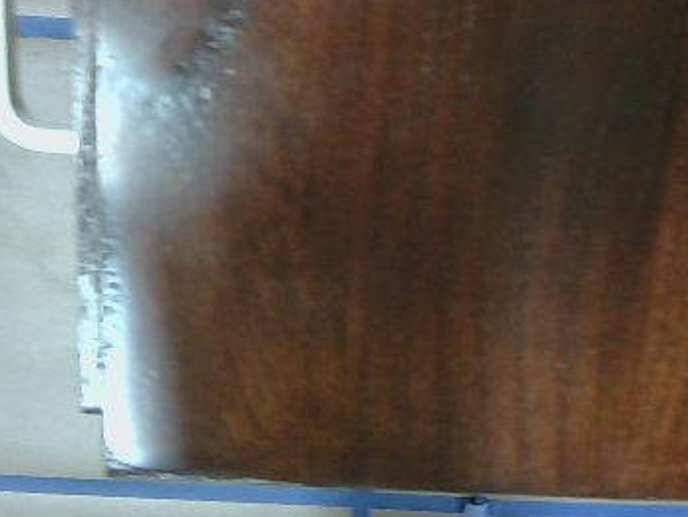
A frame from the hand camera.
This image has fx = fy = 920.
1. Please verify whether the lens is less than 30 cm from pixel <331, 341>. Reply YES or NO.
YES
2. Camera-to-pixel <597, 420> range?
It's roughly 25.9 cm from the lens.
3. Tell me the distance between pixel <285, 464> and pixel <412, 128>.
The distance is about 9.9 cm.
4. Range to pixel <285, 464>?
I'd estimate 25.8 cm.
5. How far is pixel <466, 384> from me, looking through this camera?
About 25.4 cm from the camera.
6. depth of pixel <623, 331>
Approximately 25.2 cm.
